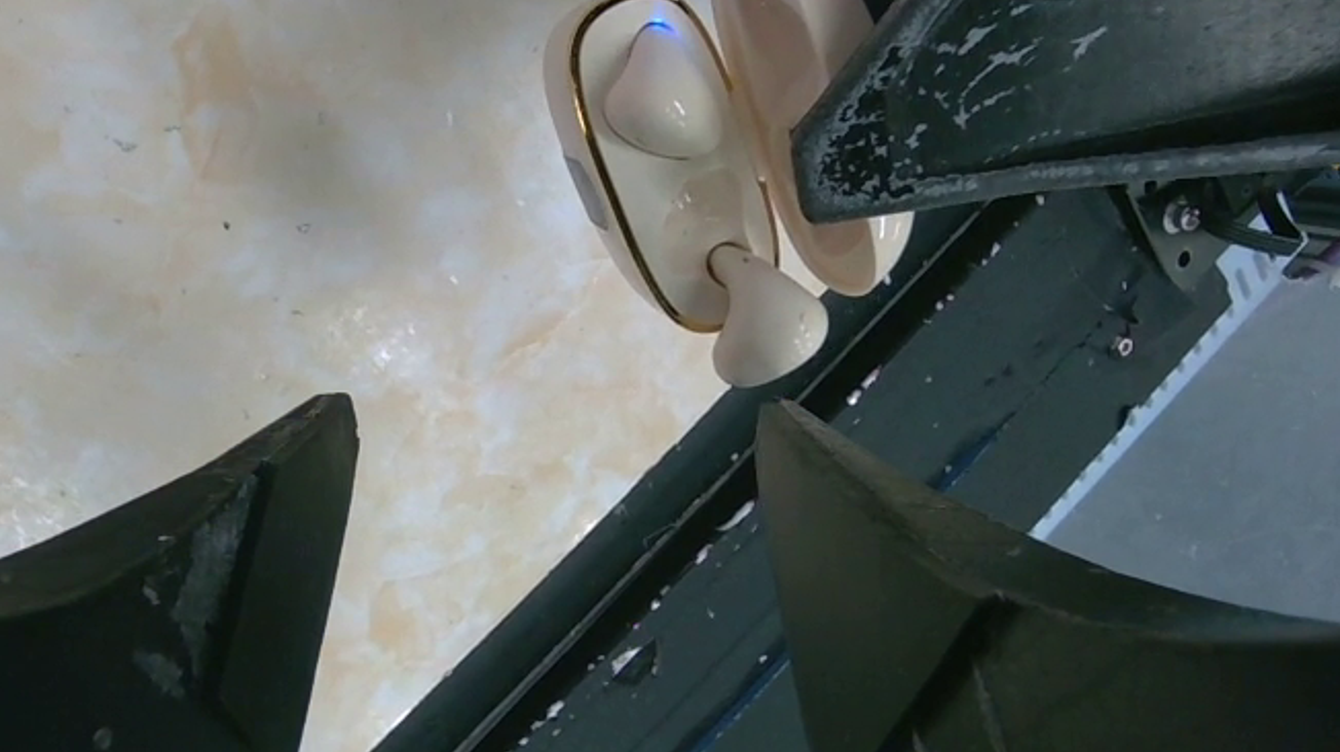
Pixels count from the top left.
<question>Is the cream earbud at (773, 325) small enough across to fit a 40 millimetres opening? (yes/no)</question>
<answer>yes</answer>
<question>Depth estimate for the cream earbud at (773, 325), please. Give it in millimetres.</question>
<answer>128 millimetres</answer>
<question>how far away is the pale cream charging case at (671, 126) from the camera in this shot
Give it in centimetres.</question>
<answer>12.3 centimetres</answer>
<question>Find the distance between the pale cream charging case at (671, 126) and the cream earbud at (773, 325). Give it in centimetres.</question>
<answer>3.2 centimetres</answer>
